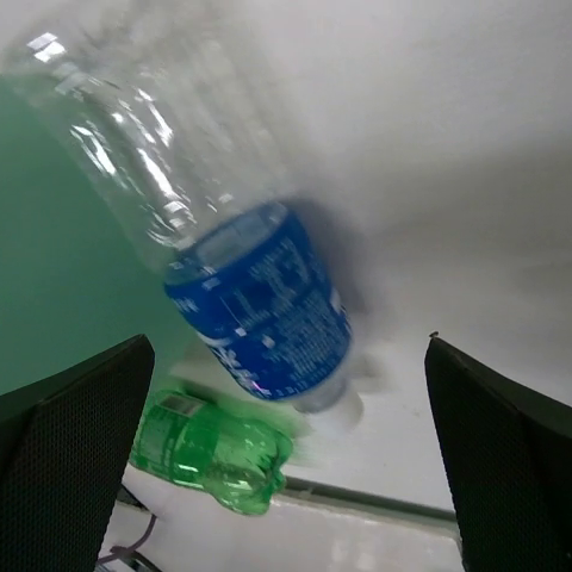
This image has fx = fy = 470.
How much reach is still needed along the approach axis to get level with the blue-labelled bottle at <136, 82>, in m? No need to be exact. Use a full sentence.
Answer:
The forward distance from the fingertips along the gripper's axis to the blue-labelled bottle at <136, 82> is 0.12 meters.
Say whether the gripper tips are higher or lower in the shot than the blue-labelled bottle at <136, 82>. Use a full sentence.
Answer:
In the shot, the gripper tips appear lower than the blue-labelled bottle at <136, 82>.
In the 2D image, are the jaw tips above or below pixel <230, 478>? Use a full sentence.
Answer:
In the 2D image, the jaw tips are above pixel <230, 478>.
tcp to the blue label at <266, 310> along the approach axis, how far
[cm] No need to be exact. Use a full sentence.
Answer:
The gripper's remaining advance to be level with the blue label at <266, 310> is 3 centimeters.
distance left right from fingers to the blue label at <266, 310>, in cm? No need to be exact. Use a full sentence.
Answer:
The off-center distance of the blue label at <266, 310> from the gripper centerline is 1 centimeter to the left.
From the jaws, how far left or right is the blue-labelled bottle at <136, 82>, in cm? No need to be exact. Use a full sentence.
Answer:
Centering the tool tip on the blue-labelled bottle at <136, 82> calls for a sideways translation of 7 centimeters to the left.
